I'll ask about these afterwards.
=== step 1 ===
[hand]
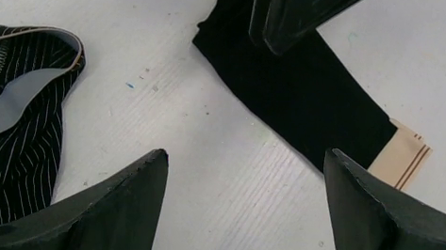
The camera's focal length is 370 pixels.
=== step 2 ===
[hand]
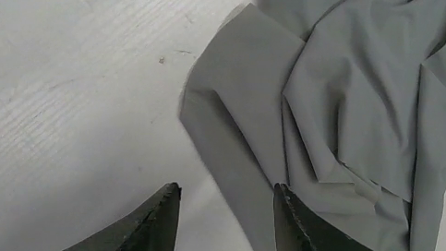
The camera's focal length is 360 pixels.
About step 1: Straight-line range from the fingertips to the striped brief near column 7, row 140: 7.0 inches.
